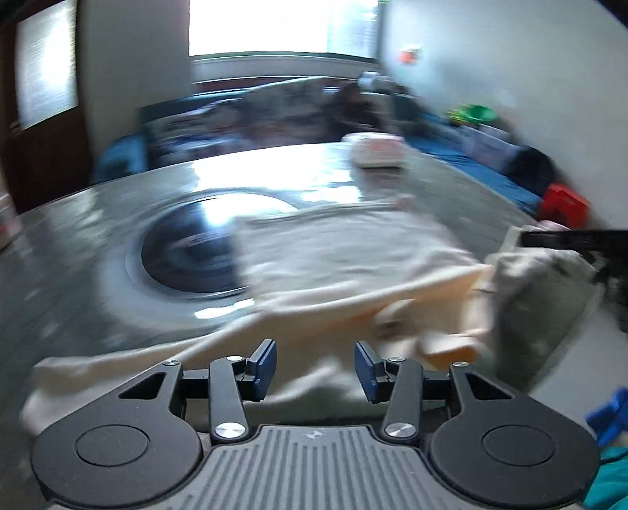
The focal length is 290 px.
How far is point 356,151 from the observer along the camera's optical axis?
22.56 inches

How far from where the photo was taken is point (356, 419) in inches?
7.40

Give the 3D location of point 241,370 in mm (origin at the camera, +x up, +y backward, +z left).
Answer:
(-35, -103, 28)

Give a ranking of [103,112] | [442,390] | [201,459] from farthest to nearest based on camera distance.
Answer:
[103,112]
[442,390]
[201,459]

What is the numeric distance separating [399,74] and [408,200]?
285.5cm

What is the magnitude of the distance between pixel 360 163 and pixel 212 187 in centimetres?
29.9

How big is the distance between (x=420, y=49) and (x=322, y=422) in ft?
10.235

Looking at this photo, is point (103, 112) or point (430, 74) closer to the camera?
point (103, 112)

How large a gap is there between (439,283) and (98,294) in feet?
1.212

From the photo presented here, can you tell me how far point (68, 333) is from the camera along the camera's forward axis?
222mm

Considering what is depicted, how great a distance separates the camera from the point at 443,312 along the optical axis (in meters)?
0.257

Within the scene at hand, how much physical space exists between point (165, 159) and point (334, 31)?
2345 millimetres

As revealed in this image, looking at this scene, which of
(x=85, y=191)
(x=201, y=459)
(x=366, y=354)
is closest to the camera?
(x=201, y=459)

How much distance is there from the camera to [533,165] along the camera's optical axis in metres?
1.475

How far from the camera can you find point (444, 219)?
438mm

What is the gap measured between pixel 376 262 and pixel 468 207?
286 mm

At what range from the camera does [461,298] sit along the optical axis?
261 mm

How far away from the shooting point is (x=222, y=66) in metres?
1.952

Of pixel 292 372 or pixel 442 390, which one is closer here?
pixel 442 390

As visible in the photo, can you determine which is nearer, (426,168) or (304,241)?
(304,241)

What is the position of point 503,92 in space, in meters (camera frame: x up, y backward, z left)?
(1.427, -1.570, -1.451)

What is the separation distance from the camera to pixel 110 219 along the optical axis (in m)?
0.395

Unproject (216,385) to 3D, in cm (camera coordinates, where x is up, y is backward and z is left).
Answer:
(-3.4, -8.2, 3.1)
